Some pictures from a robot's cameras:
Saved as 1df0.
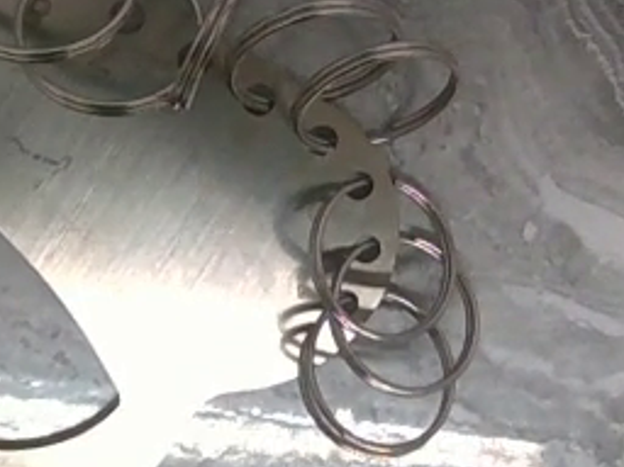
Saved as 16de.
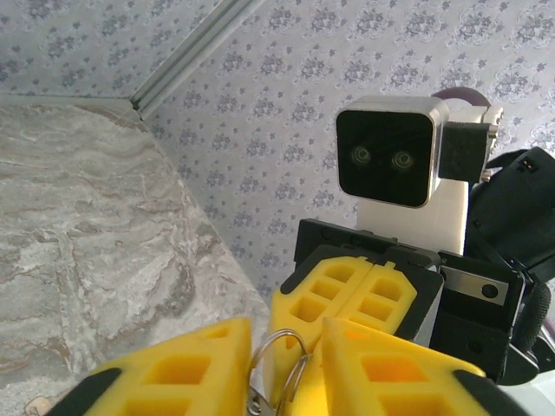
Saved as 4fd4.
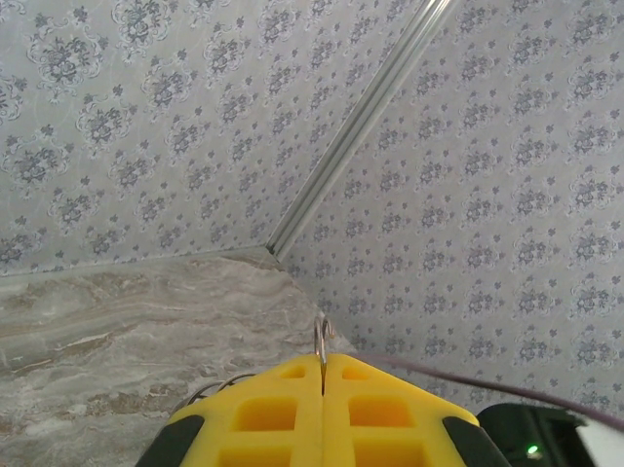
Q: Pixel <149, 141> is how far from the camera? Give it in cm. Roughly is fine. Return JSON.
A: {"result_cm": 52}
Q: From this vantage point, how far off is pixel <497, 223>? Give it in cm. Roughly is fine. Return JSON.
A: {"result_cm": 69}
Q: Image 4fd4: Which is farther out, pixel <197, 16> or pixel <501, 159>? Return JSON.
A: {"result": "pixel <501, 159>"}
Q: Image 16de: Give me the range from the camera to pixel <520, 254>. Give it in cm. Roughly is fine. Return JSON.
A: {"result_cm": 19}
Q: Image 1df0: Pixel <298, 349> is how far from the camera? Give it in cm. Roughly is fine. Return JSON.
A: {"result_cm": 14}
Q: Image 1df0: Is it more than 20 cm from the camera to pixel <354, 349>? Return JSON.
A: {"result": false}
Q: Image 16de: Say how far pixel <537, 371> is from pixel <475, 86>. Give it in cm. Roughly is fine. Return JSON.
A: {"result_cm": 52}
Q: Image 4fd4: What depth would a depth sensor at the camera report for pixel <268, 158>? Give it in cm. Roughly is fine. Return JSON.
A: {"result_cm": 72}
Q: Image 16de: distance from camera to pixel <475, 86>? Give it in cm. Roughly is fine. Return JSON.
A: {"result_cm": 59}
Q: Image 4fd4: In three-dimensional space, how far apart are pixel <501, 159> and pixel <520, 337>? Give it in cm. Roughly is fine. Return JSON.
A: {"result_cm": 32}
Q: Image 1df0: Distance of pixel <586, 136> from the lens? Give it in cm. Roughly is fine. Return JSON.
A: {"result_cm": 14}
